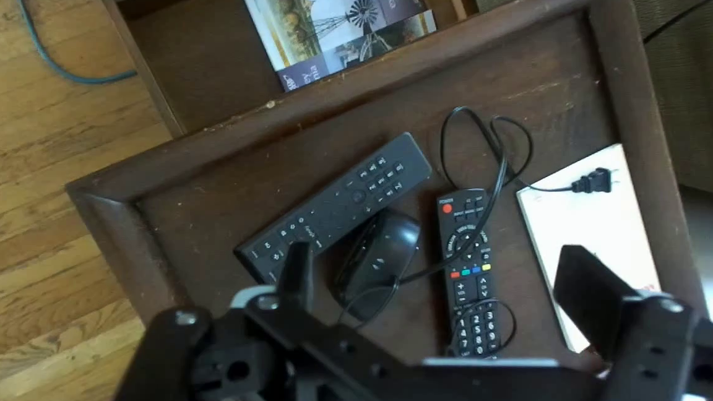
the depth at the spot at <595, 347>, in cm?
13.7 cm

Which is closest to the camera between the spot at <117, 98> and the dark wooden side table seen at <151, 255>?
The dark wooden side table seen at <151, 255>

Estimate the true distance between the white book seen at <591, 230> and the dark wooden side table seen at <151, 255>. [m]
0.423 m

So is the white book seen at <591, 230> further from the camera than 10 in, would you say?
Yes

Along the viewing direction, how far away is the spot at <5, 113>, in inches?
34.7 in

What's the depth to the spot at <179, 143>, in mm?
339 mm

